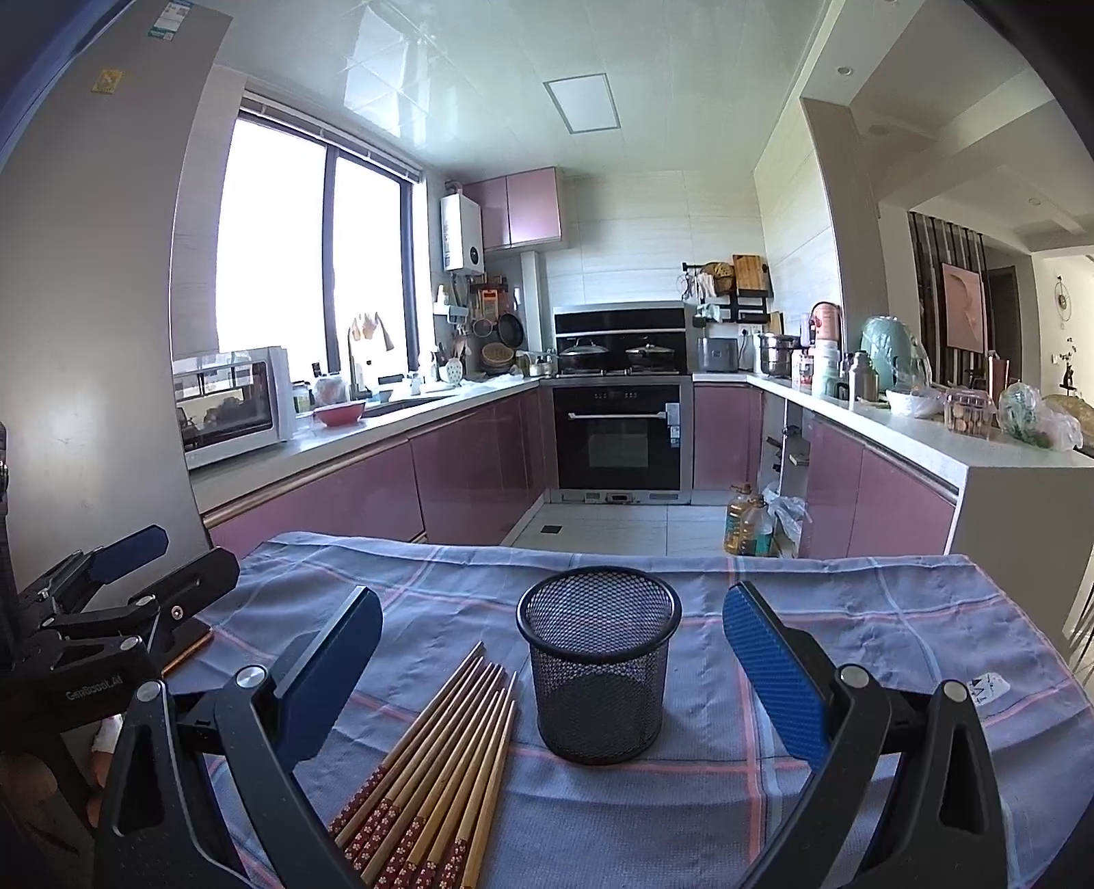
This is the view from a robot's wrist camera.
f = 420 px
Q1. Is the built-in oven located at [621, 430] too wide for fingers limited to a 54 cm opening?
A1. yes

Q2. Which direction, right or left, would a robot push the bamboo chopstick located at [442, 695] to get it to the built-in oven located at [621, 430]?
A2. right

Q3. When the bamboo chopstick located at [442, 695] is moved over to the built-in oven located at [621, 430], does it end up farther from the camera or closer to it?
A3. farther

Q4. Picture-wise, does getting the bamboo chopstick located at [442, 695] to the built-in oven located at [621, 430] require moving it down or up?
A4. up

